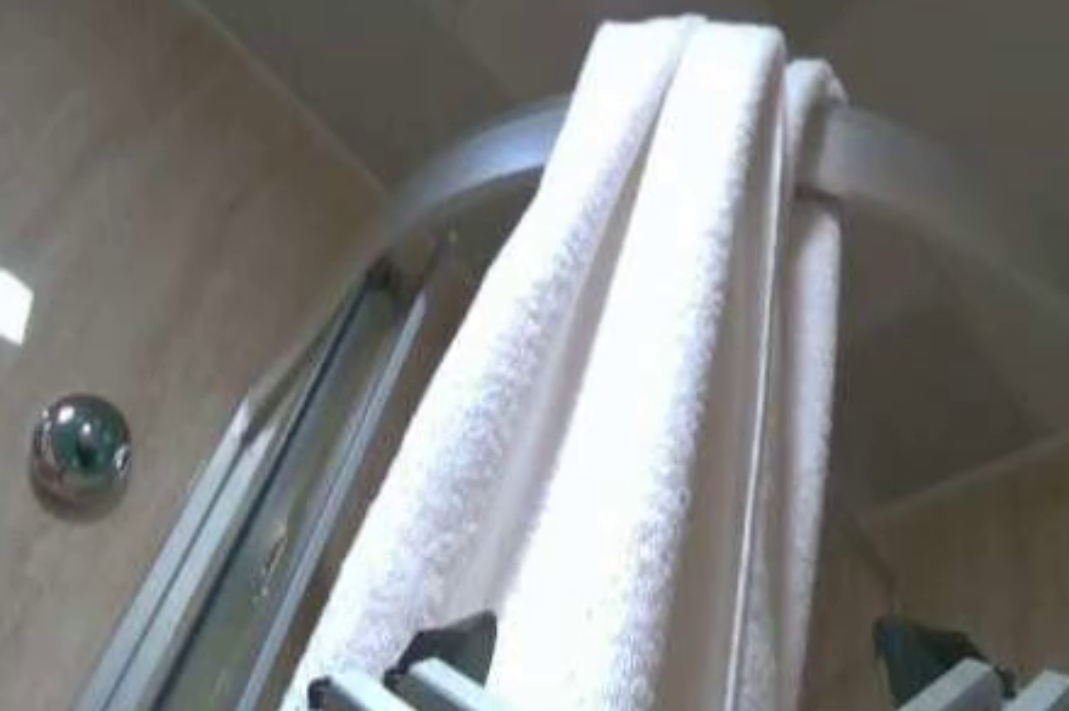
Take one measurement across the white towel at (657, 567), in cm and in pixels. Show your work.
True span ≈ 19.0 cm
Opposite edges: (401, 448), (805, 637)
Span in pixels = sqrt((805 - 401)^2 + (637 - 448)^2) = 446 px
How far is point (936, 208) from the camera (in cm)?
54.3
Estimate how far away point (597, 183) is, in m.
0.412
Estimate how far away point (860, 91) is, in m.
0.907
